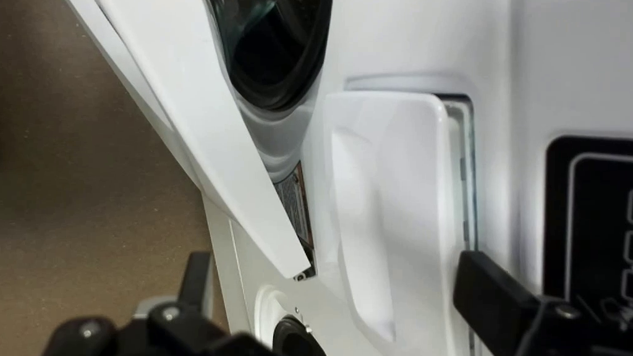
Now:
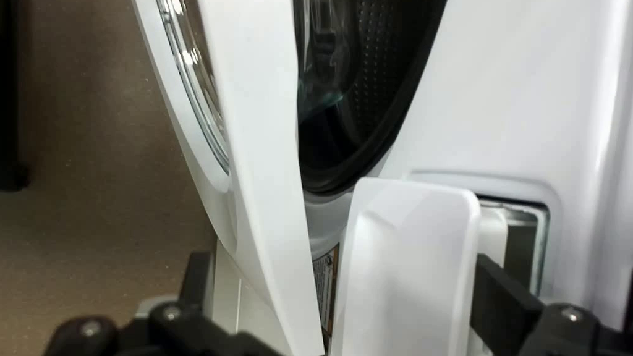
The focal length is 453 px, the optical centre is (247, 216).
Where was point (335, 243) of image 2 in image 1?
[297, 161]
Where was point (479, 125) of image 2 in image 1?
[396, 22]
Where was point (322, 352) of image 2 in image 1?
[308, 265]
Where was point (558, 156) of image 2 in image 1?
[469, 45]
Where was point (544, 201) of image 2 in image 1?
[465, 92]
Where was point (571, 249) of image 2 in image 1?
[494, 136]
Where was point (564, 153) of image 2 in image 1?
[473, 41]
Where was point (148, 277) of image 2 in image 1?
[140, 224]
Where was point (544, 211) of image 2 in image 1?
[467, 103]
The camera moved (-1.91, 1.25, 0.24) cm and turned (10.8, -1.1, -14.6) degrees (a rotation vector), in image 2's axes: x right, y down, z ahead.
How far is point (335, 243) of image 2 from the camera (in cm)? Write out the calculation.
Match in image 1: (297, 161)
Lens distortion: small
Corrected for the turn = (297, 161) rotated by (-10.8, 1.1, 14.6) degrees = (307, 261)
Shift in x = 307 - 335 = -28 px
Pixels from centre = 307 - 247 = 60 px
Depth = (focal length × move right - pixels from centre × move ahead) / shift = (453 × (-1.91) - 60 × 0.24) / (-28) = (-865.23 - 14.4) / (-28) = -879.63 / (-28) = 31.4 cm
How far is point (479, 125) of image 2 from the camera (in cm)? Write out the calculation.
Match in image 1: (396, 22)
Lens distortion: small
Corrected for the turn = (396, 22) rotated by (-10.8, 1.1, 14.6) degrees = (429, 157)
Shift in x = 429 - 479 = -50 px
Pixels from centre = 429 - 247 = 182 px
Depth = (focal length × move right - pixels from centre × move ahead) / shift = (453 × (-1.91) - 182 × 0.24) / (-50) = (-865.23 - 43.68) / (-50) = -908.91 / (-50) = 18.2 cm
